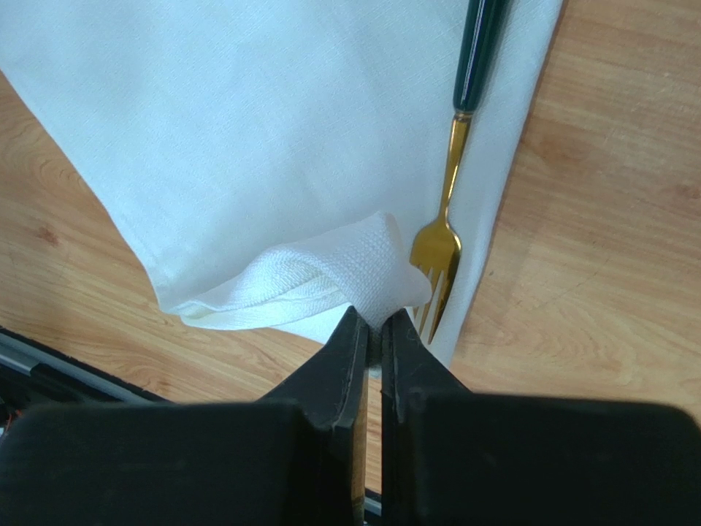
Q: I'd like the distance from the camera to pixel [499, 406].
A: 3.3 centimetres
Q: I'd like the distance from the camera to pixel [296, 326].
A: 28.2 centimetres
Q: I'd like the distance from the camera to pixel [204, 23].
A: 21.7 centimetres
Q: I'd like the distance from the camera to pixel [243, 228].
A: 26.4 centimetres
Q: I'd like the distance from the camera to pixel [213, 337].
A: 31.8 centimetres
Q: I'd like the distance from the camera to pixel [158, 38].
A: 22.9 centimetres
